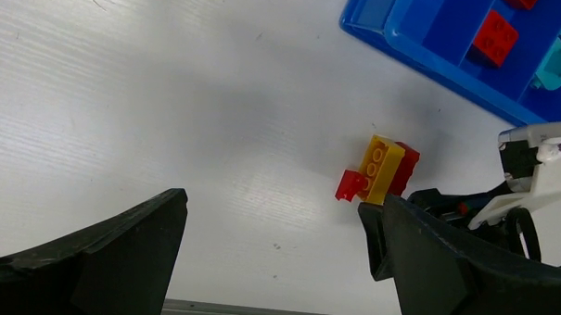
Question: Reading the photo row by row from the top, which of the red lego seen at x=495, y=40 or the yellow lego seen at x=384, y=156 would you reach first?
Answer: the red lego

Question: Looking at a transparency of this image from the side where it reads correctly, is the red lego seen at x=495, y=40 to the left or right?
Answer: right

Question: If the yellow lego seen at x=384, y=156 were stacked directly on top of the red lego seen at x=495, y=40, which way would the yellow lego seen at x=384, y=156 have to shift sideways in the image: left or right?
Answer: right

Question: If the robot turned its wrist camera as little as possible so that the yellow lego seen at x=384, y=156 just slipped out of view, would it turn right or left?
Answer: left

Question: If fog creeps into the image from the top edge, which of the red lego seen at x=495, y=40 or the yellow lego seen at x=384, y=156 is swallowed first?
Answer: the red lego

